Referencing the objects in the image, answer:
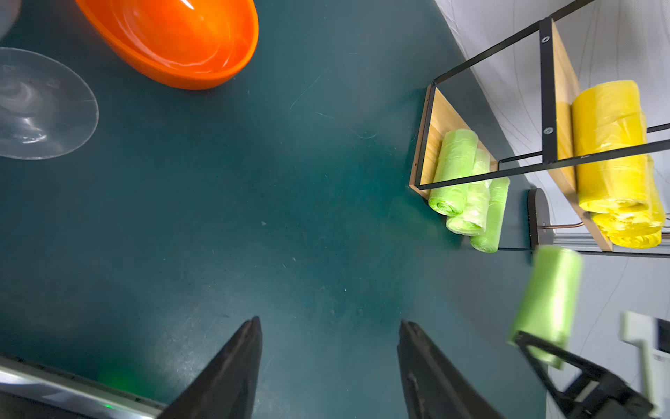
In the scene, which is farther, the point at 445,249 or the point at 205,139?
the point at 445,249

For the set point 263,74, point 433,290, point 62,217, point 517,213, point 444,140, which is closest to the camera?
point 62,217

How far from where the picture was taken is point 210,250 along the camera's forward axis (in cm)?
20.7

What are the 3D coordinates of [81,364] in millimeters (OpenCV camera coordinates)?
(-167, 101, 156)

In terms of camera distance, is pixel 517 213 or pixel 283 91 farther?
pixel 517 213

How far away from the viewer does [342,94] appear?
0.314 metres

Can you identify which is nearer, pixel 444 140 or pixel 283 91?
pixel 283 91

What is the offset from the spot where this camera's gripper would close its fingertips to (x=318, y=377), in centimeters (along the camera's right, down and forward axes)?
(-1.5, 12.4, 15.5)

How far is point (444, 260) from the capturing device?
405mm

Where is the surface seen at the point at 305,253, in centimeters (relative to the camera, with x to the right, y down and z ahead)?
(-2.9, 5.2, 25.7)

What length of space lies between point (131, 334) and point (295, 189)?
0.173m

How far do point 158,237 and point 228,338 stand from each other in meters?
0.099

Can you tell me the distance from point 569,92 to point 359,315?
1.243 feet

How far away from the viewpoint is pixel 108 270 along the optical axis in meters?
0.169

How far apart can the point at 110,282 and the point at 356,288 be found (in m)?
0.231

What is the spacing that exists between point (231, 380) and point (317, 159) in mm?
233

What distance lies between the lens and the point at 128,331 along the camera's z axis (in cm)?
17.1

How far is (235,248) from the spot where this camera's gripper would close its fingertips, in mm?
152

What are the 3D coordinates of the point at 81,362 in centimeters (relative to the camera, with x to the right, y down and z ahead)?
(-16.7, 10.0, 15.6)

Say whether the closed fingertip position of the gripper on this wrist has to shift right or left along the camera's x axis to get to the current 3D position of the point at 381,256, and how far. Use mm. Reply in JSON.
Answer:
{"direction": "right", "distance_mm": 69}

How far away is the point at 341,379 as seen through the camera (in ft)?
0.871

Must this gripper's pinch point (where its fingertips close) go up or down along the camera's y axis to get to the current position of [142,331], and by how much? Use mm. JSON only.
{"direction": "down", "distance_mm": 39}

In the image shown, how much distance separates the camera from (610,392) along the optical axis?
0.765 ft

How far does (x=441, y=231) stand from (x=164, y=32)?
43.2 cm

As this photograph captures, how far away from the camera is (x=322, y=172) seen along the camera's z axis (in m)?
0.282

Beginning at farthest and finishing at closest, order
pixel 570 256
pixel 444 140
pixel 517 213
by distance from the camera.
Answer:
pixel 517 213 → pixel 444 140 → pixel 570 256

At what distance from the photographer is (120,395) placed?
0.165 metres
